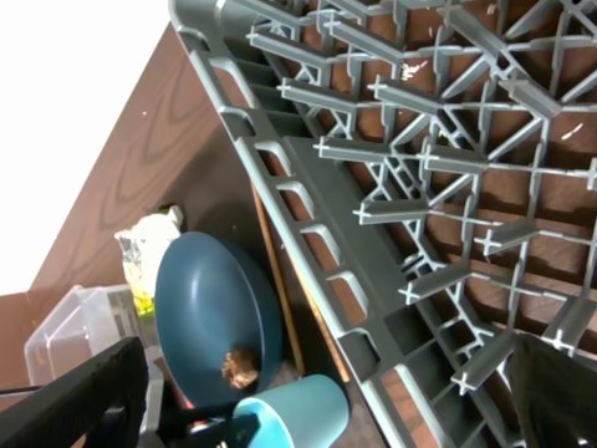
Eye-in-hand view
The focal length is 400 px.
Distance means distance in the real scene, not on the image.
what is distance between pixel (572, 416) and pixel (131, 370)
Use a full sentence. The distance separating pixel (572, 416) and pixel (131, 370) is roughly 0.087 m.
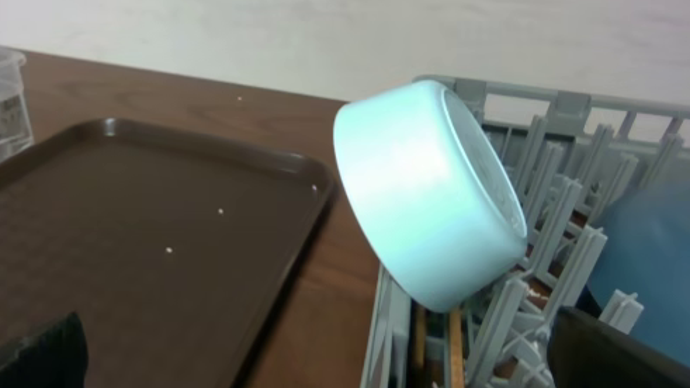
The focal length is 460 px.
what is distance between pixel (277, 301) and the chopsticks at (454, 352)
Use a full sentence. The distance separating pixel (277, 301) and the chopsticks at (454, 352) is roughly 0.124 m.
